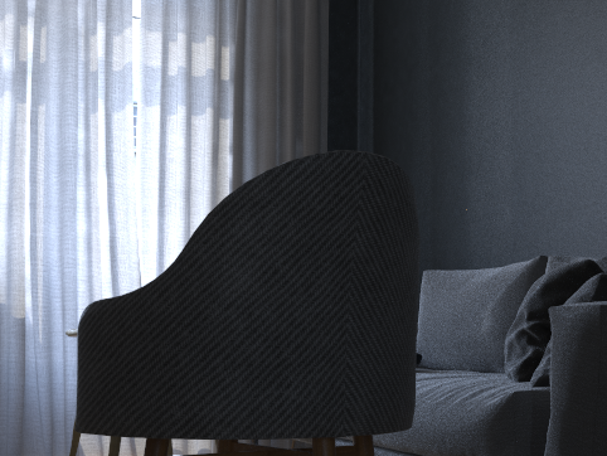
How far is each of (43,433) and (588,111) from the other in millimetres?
2706

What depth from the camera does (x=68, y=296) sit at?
16.3 ft

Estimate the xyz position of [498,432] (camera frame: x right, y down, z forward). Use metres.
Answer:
(0.43, 0.45, 2.43)

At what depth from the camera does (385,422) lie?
186 centimetres

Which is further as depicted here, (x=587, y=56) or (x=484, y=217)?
(x=484, y=217)

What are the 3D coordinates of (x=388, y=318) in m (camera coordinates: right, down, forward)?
(0.14, 0.15, 1.86)

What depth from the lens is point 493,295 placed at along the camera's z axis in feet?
11.9

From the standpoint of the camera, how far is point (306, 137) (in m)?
5.46

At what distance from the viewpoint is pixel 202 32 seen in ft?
17.5

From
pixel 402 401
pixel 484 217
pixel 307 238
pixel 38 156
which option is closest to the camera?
pixel 307 238

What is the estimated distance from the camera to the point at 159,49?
5298 mm

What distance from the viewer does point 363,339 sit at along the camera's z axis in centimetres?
181

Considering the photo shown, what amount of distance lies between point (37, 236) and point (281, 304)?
11.2 feet

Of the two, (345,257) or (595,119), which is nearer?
(345,257)

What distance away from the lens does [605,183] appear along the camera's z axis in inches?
145

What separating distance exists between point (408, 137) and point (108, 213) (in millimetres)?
1418

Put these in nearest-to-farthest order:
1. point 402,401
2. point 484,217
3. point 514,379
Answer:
1. point 402,401
2. point 514,379
3. point 484,217

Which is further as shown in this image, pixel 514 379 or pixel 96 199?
pixel 96 199

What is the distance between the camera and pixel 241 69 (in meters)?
5.38

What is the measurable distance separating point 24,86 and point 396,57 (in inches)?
68.2

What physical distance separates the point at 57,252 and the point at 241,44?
1.32 m

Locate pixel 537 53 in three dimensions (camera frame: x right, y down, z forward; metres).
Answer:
(0.87, -0.65, 4.15)

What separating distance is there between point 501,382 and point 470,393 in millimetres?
133
